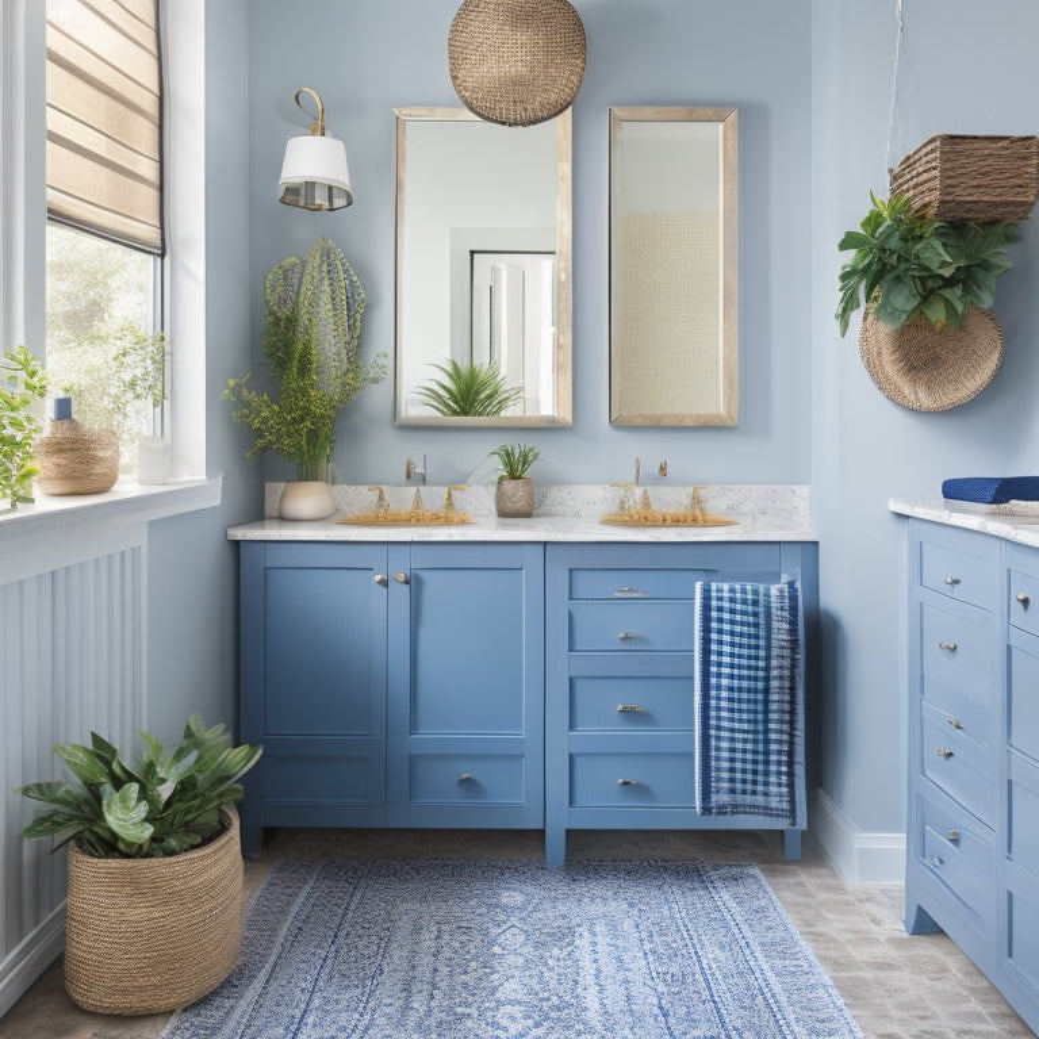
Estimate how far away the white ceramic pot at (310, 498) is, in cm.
307.6
